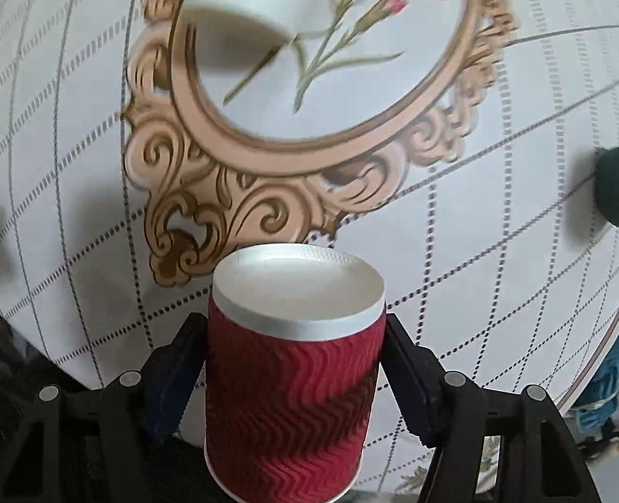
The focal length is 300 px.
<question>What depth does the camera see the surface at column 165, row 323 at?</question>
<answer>163mm</answer>
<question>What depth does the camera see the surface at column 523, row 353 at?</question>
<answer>187mm</answer>
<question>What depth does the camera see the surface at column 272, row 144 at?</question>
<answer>143mm</answer>
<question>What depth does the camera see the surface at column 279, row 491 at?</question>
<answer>82mm</answer>
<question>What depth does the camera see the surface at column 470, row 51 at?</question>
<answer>132mm</answer>
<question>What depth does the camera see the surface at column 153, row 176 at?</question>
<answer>142mm</answer>
